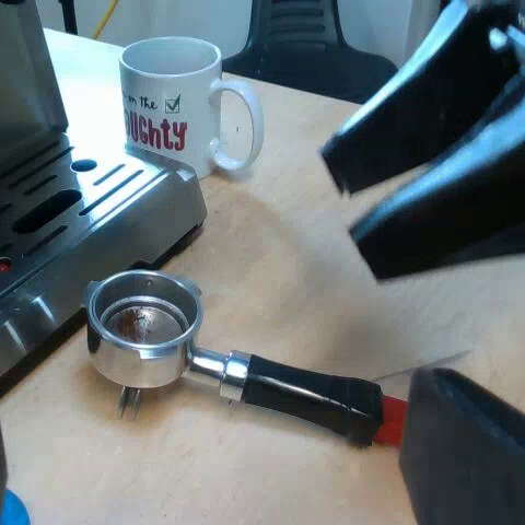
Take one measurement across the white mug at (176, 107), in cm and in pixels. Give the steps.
Actual span ≈ 11.0 cm
Edge pixels: (122, 110), (259, 103)
Apparent span = √((259 - 122)² + (110 - 103)²) = 137 px
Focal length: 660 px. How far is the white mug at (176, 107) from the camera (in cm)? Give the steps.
Depth = focal length · actual span / apparent span = 660 · 11.0 / 137 = 53.0 cm
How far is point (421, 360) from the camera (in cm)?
39.5
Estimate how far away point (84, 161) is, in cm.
47.5
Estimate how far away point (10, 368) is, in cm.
36.0
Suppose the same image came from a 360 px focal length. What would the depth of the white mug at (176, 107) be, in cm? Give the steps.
Depth = focal length · actual span / apparent span = 360 · 11.0 / 137 = 28.9 cm
